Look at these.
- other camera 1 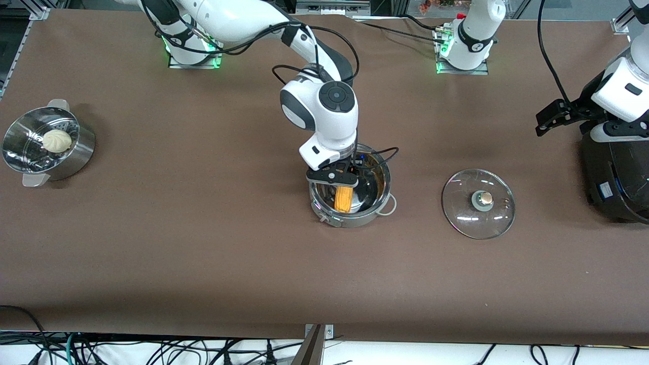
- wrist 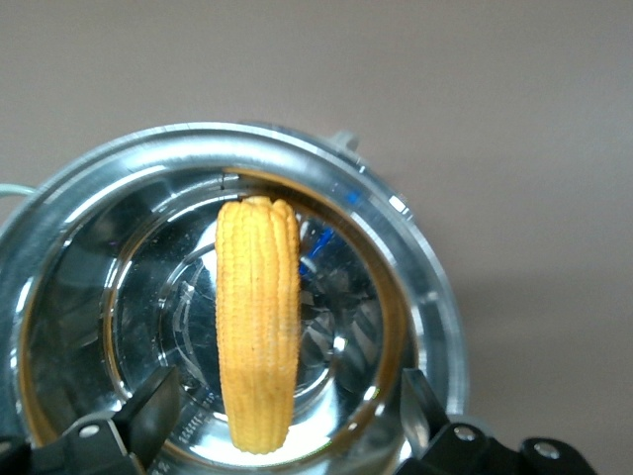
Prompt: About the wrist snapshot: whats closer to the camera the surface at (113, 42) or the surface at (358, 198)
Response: surface at (358, 198)

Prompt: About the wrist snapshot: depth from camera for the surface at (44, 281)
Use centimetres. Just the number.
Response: 19.7

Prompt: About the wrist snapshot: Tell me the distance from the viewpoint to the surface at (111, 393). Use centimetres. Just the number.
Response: 25.1

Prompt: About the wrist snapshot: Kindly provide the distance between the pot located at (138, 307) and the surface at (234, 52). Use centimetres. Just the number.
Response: 21.2

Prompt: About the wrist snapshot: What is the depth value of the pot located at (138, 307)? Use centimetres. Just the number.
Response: 26.3

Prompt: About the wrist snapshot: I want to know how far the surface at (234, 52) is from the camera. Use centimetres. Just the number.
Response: 31.1

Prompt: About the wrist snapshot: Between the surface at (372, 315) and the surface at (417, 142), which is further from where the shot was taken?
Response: surface at (417, 142)

